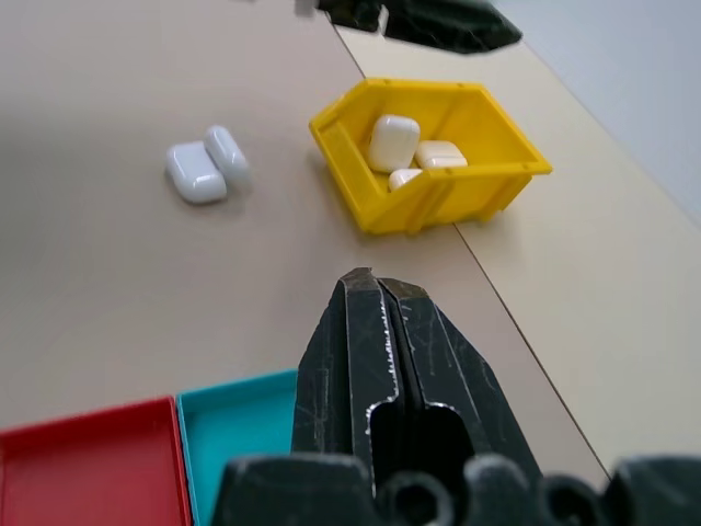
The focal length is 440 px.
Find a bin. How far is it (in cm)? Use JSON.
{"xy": [427, 196], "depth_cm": 32.4}
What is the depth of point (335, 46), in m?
0.524
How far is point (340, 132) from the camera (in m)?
0.353
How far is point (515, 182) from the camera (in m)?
0.364
